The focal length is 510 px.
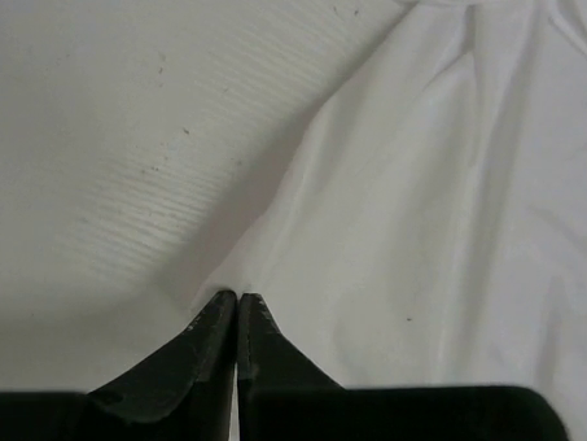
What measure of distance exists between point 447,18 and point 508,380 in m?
0.187

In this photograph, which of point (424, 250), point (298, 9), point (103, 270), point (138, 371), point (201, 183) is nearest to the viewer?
point (138, 371)

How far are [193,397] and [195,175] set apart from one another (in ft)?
0.420

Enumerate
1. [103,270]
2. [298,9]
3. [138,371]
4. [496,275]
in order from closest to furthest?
1. [138,371]
2. [103,270]
3. [298,9]
4. [496,275]

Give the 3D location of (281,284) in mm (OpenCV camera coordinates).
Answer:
(-5, 26, 202)

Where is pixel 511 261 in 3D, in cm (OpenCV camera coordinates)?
(11.3, 2.2, 27.2)

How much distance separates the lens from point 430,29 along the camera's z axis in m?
0.254

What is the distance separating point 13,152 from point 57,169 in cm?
1.4

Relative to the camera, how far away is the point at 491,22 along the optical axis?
27.6cm

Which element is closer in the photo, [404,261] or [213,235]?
[213,235]

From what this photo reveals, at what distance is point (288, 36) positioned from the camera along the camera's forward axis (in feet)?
0.707

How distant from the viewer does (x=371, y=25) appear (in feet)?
0.783

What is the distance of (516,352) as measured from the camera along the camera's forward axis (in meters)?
0.271

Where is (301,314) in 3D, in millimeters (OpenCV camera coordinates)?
(3, 39, 206)

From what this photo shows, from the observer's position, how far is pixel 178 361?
9.0 centimetres

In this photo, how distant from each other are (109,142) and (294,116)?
0.078 meters

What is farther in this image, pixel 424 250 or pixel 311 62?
pixel 424 250

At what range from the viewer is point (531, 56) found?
0.955ft

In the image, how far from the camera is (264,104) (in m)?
0.208

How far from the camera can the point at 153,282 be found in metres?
0.179

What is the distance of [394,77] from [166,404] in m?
0.204

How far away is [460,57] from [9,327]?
23.7 cm

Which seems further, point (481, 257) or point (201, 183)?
point (481, 257)
